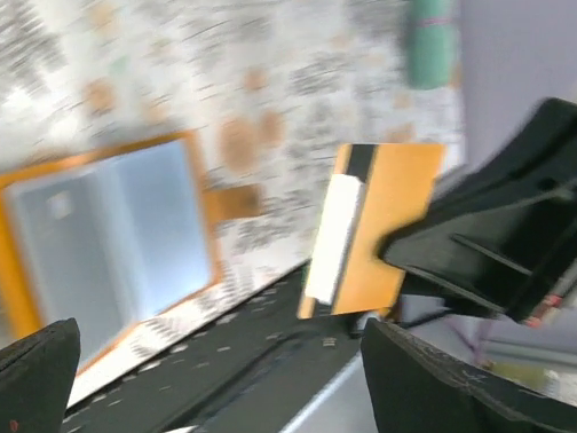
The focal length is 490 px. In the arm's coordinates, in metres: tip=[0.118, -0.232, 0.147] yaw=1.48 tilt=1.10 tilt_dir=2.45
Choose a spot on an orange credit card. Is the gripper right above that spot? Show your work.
Orange credit card: pixel (372, 226)
Where the gripper would land: (46, 303)
Offset right in the image ≈ 0.097 m
Offset up in the image ≈ 0.036 m
Image right, in the arm's axes = (cos(yaw), sin(yaw)) = (cos(1.48), sin(1.48)) = (0.091, 0.996)
Image up, in the arm's axes = (-sin(yaw), cos(yaw)) = (-0.996, 0.091)
Move = offset right × image right + offset up × image up = 0.097 × (0.091, 0.996) + 0.036 × (-0.996, 0.091) = (-0.027, 0.100) m
Goal = tip + move = (0.118, -0.232) + (-0.027, 0.100) = (0.091, -0.132) m
Distance to move = √((-0.027)² + 0.100²) = 0.104 m
Lined up (within 0.02 m)? 0.104 ≥ 0.02, so no
